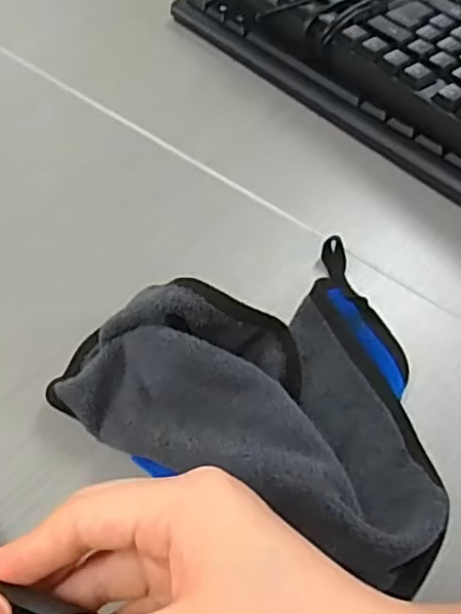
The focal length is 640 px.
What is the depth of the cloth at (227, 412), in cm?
31.8
